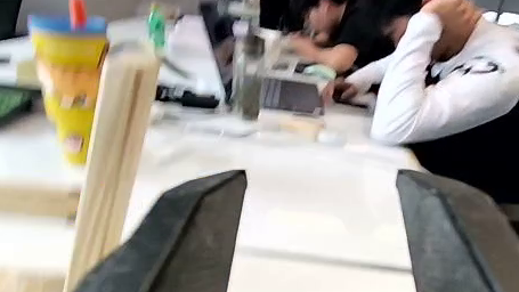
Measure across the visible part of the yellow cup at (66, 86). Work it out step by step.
Physical span ≈ 17.9 cm
Edge pixels: (64, 155), (68, 22)
Apparent span = √((68 - 64)² + (155 - 22)²) = 133 px
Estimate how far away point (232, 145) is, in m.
0.638
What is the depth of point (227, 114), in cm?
77.6
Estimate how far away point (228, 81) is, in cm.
78.5
